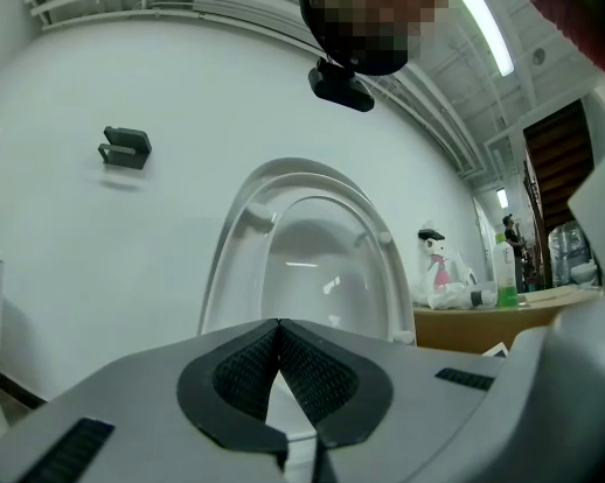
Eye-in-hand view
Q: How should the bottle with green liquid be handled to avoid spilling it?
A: Keep it upright and grip it gently.
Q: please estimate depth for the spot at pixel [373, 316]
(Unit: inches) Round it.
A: 14
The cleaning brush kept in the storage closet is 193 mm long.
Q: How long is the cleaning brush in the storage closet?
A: The cleaning brush is 193 mm long.
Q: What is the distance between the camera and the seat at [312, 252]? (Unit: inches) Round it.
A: 14
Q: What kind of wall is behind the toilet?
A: It is a plain white wall with a small dark holder mounted on it.
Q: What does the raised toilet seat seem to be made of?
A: It seems to be made of smooth white plastic.
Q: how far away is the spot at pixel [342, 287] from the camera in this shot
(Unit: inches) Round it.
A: 14
